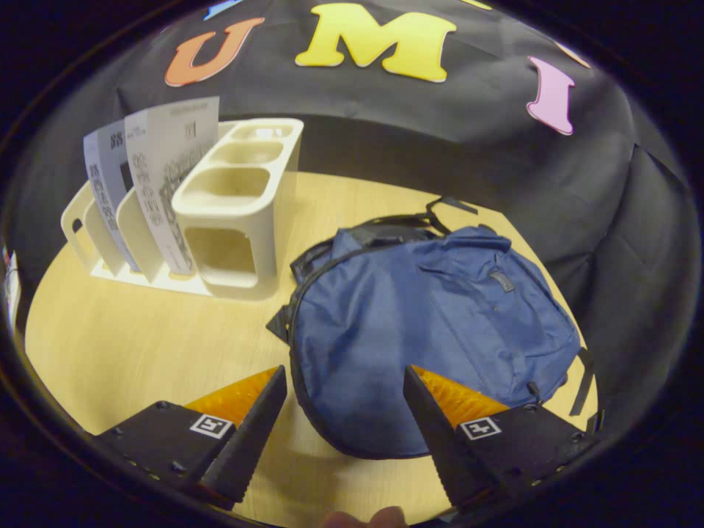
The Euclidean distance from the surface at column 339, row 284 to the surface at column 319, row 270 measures 3cm.
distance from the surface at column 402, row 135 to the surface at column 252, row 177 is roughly 42cm
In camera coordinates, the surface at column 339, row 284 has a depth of 28cm.
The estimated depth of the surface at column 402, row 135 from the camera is 50cm.
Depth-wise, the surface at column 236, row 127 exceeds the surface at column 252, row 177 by 4cm.
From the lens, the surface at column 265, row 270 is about 27cm away.
